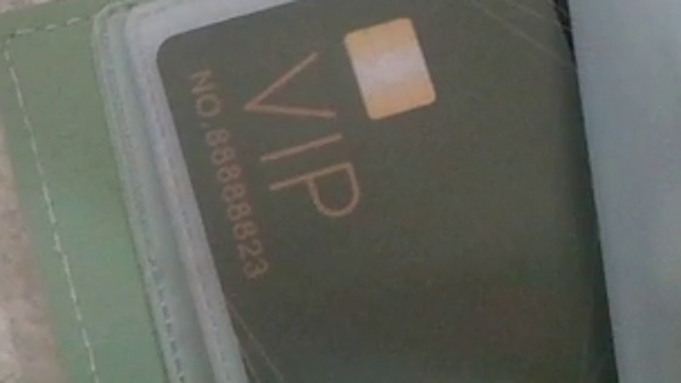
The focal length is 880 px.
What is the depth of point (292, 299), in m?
0.10
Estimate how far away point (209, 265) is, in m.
0.10
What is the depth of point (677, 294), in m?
0.10
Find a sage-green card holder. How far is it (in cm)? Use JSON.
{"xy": [359, 180], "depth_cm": 10.3}
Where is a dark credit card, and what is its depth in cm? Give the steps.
Position in the image: (384, 139)
Opposite edges: (246, 366), (604, 294)
Size in the image = √((604 − 246)² + (366 − 294)²) = 365 px
Real size ≈ 4.2 cm
Depth = focal length × real size / size in the image = 880 × 4.2 / 365 = 10.1 cm
